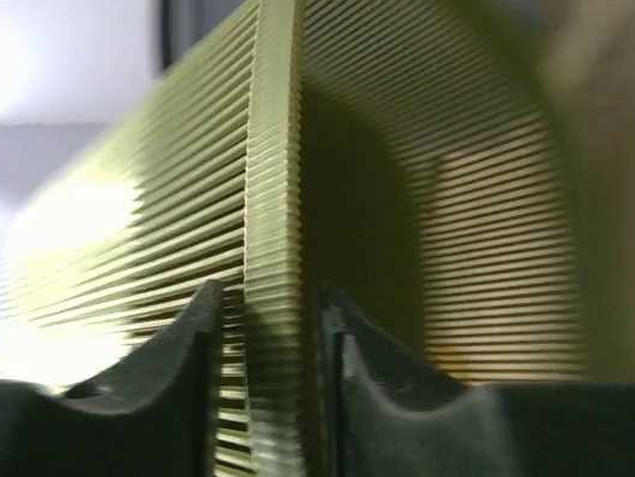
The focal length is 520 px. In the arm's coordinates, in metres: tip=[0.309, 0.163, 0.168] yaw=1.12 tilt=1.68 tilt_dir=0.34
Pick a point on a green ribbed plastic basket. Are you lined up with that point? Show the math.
Green ribbed plastic basket: pixel (335, 155)
Going straight down, the gripper lands at: (273, 290)
Offset right in the image ≈ 0.115 m
Offset up in the image ≈ -0.042 m, ignoring height (the point only appears above the landing spot because of the viewpoint)
Image right, in the arm's axes = (cos(yaw), sin(yaw)) = (cos(1.12), sin(1.12)) = (0.436, 0.900)
Image up, in the arm's axes = (-sin(yaw), cos(yaw)) = (-0.900, 0.436)
Move = offset right × image right + offset up × image up = 0.115 × (0.436, 0.900) + (-0.042) × (-0.900, 0.436) = (0.088, 0.085) m
New position = tip + move = (0.309, 0.163) + (0.088, 0.085) = (0.397, 0.248) m
Length of the move = √(0.088² + 0.085²) = 0.122 m
Lined up (within 0.02 m)? 0.122 ≥ 0.02, so no
